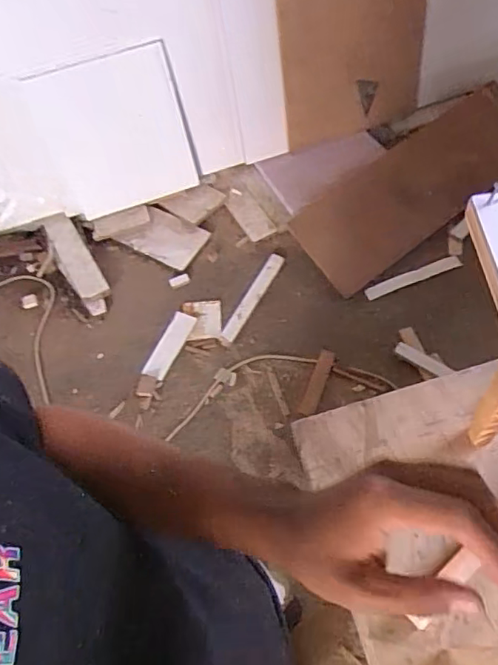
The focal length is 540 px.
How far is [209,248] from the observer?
1.869 m

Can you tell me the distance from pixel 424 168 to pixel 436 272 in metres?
0.433

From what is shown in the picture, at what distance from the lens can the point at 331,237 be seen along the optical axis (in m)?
1.864

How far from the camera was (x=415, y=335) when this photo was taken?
1.645m

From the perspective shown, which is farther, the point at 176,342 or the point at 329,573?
the point at 176,342

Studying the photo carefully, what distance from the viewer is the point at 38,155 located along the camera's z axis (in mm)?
1921

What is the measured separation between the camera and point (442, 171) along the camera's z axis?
190.1cm

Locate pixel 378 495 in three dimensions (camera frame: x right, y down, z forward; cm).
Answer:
(7.5, 9.4, 30.3)

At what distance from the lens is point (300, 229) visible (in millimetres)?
1859

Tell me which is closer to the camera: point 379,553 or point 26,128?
point 379,553

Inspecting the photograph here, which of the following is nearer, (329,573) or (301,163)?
(329,573)

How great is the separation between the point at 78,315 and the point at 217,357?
0.497 meters

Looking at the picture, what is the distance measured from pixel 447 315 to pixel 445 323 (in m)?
0.029

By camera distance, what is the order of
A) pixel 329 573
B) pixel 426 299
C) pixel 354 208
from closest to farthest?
1. pixel 329 573
2. pixel 426 299
3. pixel 354 208

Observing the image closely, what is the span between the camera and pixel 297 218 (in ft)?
6.055

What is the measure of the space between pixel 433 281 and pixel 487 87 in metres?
0.782

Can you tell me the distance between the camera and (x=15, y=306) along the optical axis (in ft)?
6.112

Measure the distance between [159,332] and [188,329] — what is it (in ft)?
0.309

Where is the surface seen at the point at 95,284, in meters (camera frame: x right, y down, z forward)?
(-0.520, -0.162, 1.871)

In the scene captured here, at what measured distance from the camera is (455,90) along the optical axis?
6.455ft

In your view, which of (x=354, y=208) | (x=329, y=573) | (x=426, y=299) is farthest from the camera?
(x=354, y=208)

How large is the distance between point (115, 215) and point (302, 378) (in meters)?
0.912

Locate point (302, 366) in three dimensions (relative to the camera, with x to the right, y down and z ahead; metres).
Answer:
(0.167, 0.106, 1.639)
